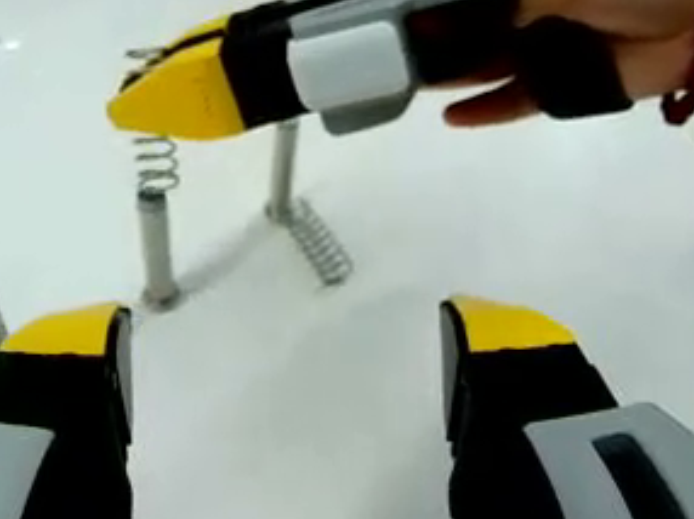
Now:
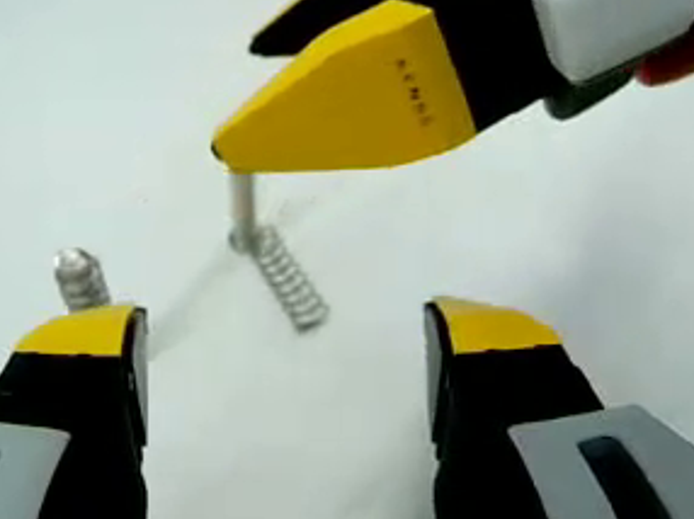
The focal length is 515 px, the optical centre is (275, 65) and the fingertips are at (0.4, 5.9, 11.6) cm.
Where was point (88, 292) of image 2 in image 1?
[159, 227]
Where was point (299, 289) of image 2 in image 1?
[326, 250]
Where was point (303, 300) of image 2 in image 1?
[330, 259]
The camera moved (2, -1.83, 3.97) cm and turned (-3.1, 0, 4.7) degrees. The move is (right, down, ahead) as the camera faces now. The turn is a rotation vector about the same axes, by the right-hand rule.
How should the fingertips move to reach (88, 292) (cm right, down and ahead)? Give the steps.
In image 1: (159, 227)
Lens distortion: too large to triangulate
Depth by eye: about 14.4 cm
Right of the camera: about -5.9 cm
Down from the camera: about 7.2 cm
Offset = (right, down, depth) - fingertips = (-5.9, 7.2, 14.4) - (0.4, 5.9, 11.6) = (-6.3, 1.3, 2.8) cm
Would closing now pinch that exact spot? no
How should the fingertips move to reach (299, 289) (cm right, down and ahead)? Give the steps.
In image 1: (326, 250)
Lens distortion: significant, but it mostly cancels in the depth
With the camera's turn undone = (326, 250) rotated by (3.1, 0, -4.7) degrees = (339, 214)
Parallax in y = 214 - 289 = -75 px
Pixels from centre = 214 - 65 = 149 px
Depth = (focal length * move down - pixels from centre * move ahead) / parallax = (515 * (-1.83) - 149 * 3.97) / (-75) = (-942.45 - 591.53) / (-75) = -1533.98 / (-75) = 20.5 cm
Right of the camera: about 1.0 cm
Down from the camera: about 9.5 cm
Offset = (right, down, depth) - fingertips = (1.0, 9.5, 20.5) - (0.4, 5.9, 11.6) = (0.6, 3.6, 8.9) cm
Would closing now pinch that exact spot? no
